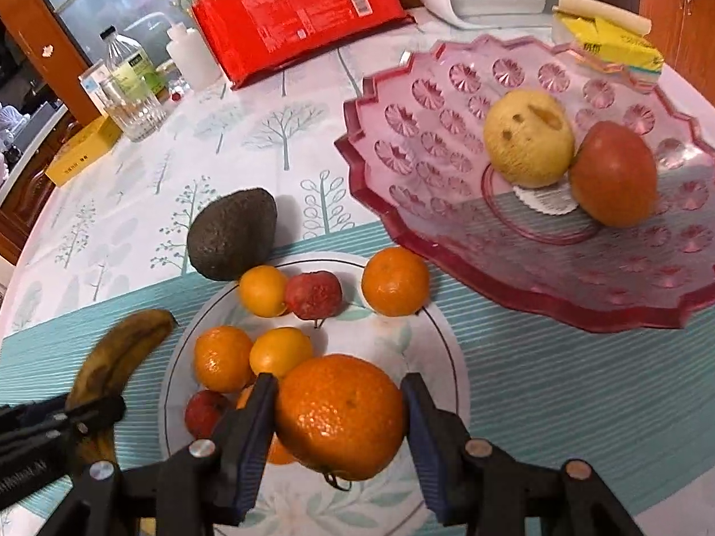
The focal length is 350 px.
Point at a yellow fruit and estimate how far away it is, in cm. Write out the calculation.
Position in the image: (263, 285)
Endpoints: (261, 316), (262, 265)
Size in pixels = sqrt((262 - 261)**2 + (316 - 265)**2) = 51 px
Physical size ~ 3.2 cm
Depth = focal length * physical size / size in pixels = 350 * 3.2 / 51 = 22.0 cm
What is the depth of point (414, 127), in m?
0.231
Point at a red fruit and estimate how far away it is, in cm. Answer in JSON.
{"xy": [206, 409], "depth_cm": 17.8}
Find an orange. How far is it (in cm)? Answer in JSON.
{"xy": [338, 411], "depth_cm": 9.7}
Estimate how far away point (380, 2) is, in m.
0.377
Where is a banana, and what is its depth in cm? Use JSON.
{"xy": [126, 344], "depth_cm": 18.0}
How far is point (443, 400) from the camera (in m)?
0.174
